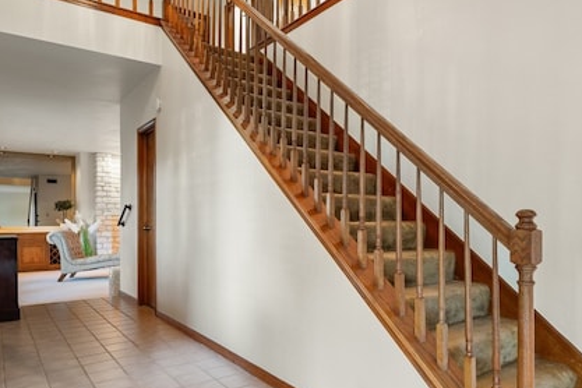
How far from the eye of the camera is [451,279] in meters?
2.67

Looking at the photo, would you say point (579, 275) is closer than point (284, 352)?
Yes

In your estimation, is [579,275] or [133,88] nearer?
[579,275]

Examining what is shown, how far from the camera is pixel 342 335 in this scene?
220 cm

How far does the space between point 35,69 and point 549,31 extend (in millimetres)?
4620

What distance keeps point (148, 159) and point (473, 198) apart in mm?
4372

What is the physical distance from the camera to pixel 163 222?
14.9ft

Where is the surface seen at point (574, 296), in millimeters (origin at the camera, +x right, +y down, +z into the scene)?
(1442, 522, 2072)

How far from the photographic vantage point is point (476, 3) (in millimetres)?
2673

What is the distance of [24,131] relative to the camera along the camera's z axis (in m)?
8.21

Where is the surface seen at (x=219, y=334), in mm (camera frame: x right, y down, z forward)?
(-521, 1063, 3410)

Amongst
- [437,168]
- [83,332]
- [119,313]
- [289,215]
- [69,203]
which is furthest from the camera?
[69,203]

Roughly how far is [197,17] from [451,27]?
7.84 feet

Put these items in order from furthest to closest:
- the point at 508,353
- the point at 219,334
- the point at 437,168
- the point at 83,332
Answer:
the point at 83,332 → the point at 219,334 → the point at 508,353 → the point at 437,168

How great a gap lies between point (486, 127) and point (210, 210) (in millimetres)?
2137

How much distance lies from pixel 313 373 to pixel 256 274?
0.79 metres

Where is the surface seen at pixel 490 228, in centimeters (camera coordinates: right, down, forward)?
(74, 13, 155)

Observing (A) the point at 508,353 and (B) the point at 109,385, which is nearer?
(A) the point at 508,353

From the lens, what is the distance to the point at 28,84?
5.34 meters

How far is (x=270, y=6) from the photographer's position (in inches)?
198

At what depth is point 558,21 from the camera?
2215 millimetres

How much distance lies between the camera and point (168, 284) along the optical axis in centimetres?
441

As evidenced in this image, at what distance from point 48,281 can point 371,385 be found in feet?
24.1
